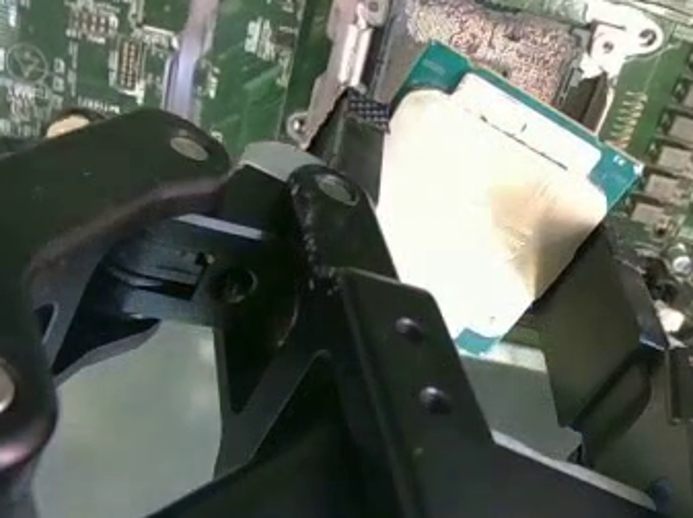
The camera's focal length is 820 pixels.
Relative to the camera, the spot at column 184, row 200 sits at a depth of 0.103 m.
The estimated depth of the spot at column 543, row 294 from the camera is 0.158 m.
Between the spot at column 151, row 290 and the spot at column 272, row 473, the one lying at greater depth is the spot at column 151, row 290.
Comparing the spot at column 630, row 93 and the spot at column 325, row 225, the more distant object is the spot at column 630, row 93.
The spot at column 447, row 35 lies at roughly 0.238 m from the camera.
